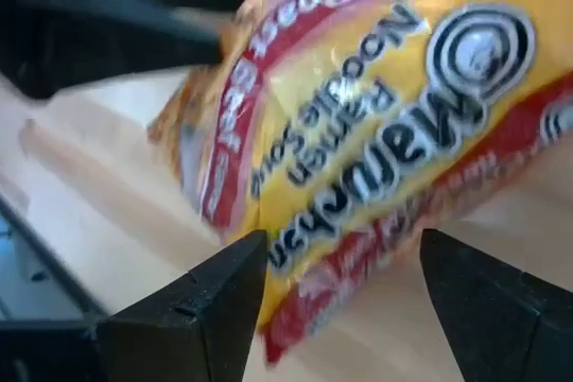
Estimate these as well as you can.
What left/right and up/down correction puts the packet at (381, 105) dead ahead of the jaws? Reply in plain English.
Lining the jaws up with the packet at (381, 105) requires a translation of 0.6 cm to the right and 4.5 cm up.
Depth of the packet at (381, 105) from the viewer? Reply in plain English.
From where the picture was taken, the packet at (381, 105) is about 9.2 cm away.
